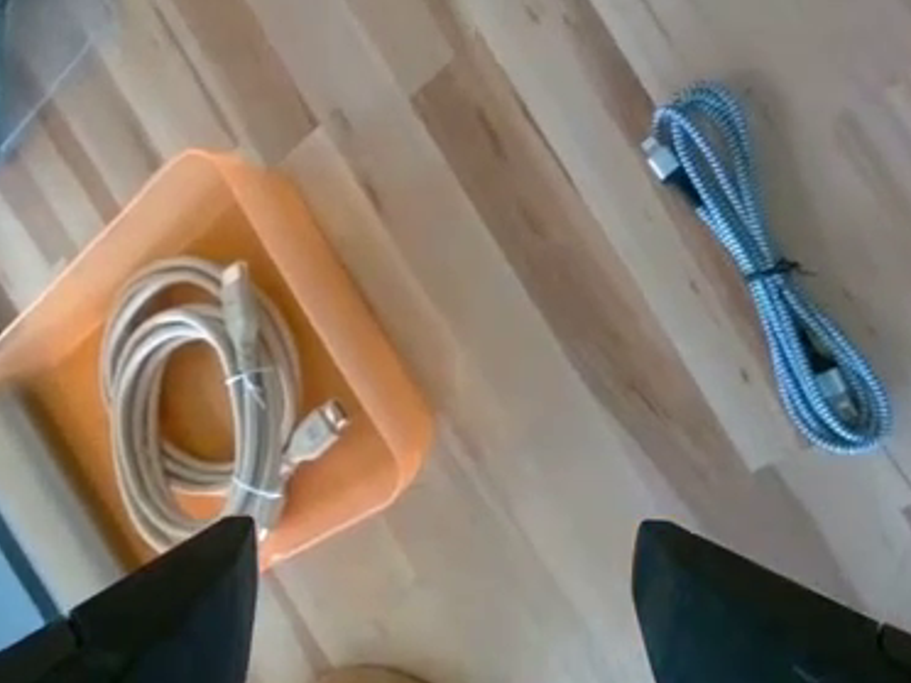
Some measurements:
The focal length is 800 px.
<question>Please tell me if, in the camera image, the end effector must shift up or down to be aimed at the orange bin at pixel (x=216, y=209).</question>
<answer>Up.</answer>
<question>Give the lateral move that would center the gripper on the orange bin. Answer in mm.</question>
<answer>98 mm left.</answer>
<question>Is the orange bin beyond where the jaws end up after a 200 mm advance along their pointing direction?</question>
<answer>Yes.</answer>
